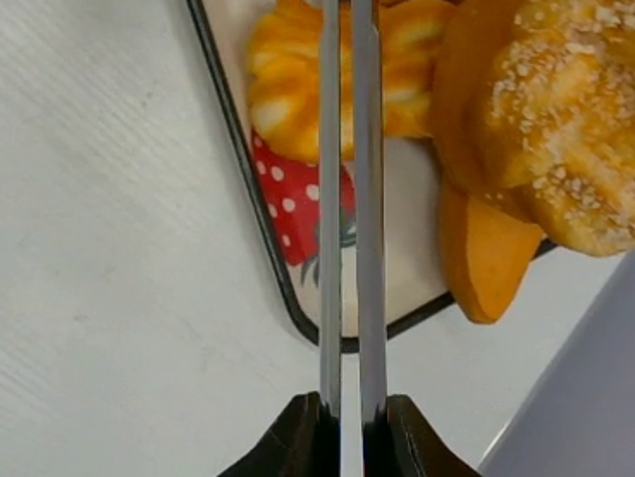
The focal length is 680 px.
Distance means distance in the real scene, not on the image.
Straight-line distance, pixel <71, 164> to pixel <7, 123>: 3 cm.
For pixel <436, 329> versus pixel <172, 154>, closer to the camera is pixel <172, 154>.
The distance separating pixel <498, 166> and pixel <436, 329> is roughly 17 cm.
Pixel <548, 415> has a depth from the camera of 47 cm.
